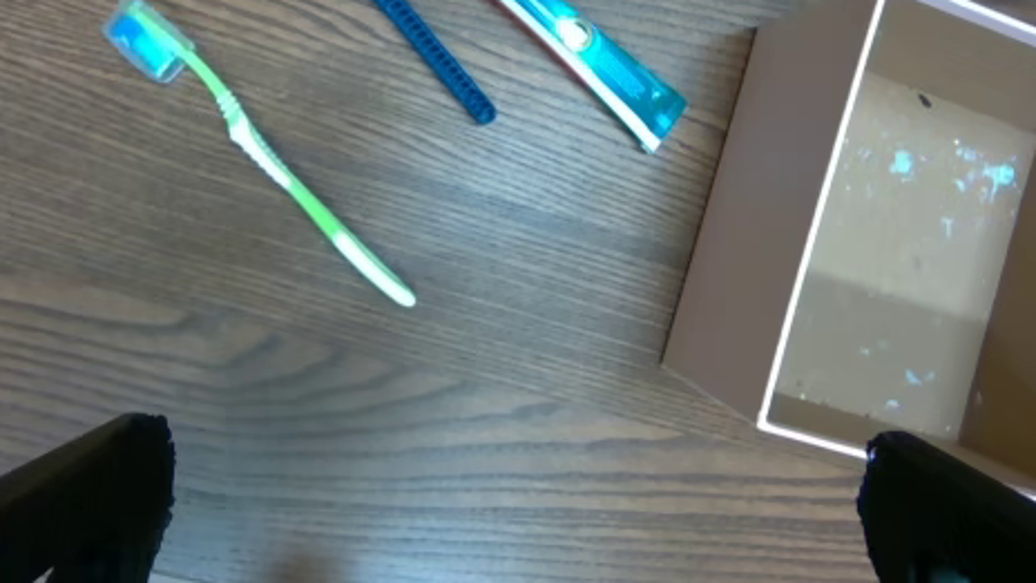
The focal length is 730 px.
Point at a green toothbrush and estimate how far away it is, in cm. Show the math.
Pixel: (146, 39)
Endpoints: (117, 9), (412, 304)
Apparent size = √((412 - 117)² + (304 - 9)²) = 417 px
Actual size ≈ 18.6 cm
Depth = focal length · actual size / apparent size = 730 · 18.6 / 417 = 32.6 cm
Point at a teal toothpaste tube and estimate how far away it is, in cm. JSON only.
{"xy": [641, 99], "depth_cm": 35.9}
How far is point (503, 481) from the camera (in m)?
0.36
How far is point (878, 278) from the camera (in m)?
0.39
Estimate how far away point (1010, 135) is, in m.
0.41
